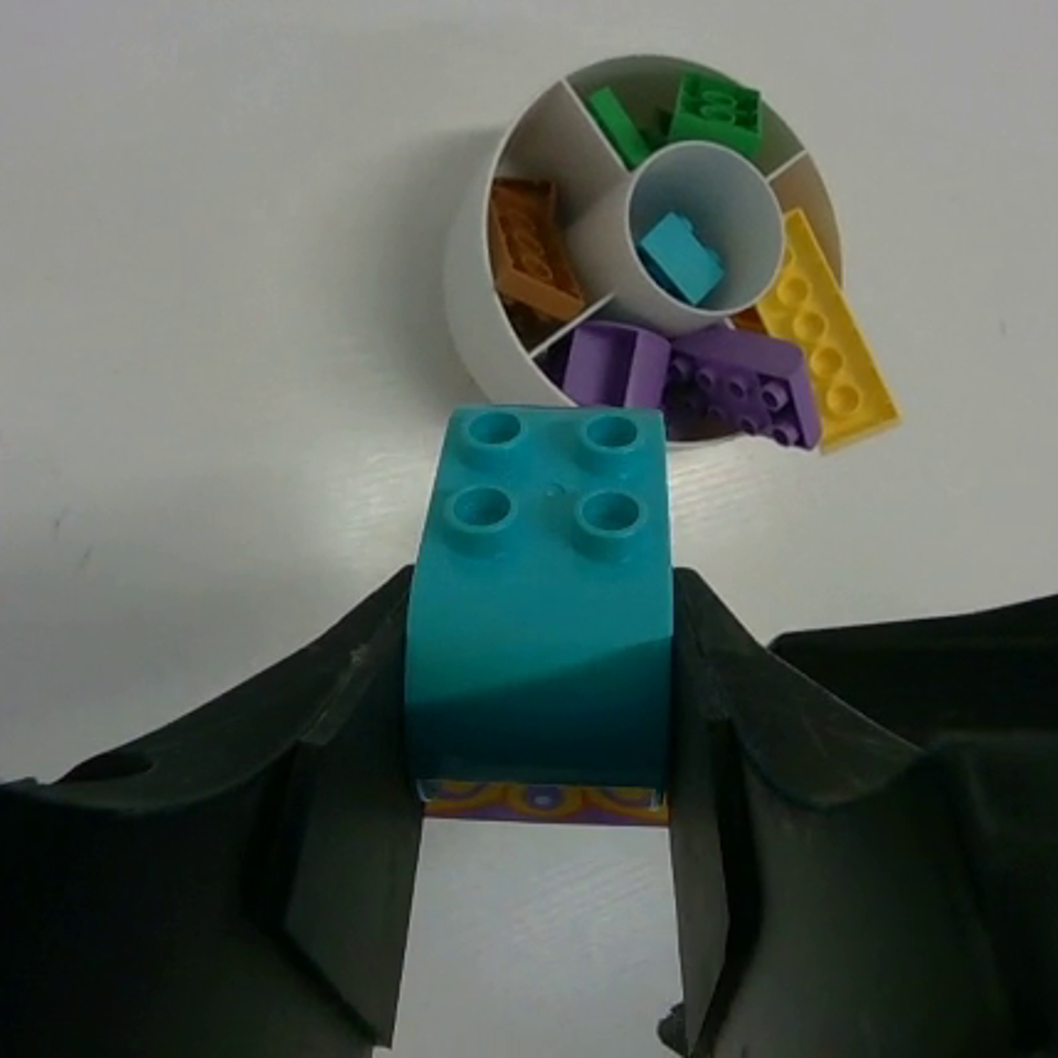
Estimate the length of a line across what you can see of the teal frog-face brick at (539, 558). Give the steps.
Actual span ≈ 5.0 cm
Edges: (537, 784), (541, 411)
Span in pixels = √((541 - 537)² + (784 - 411)²) = 373 px
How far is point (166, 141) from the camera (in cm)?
38.5
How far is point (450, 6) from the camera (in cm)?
43.1
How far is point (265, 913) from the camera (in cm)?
6.8
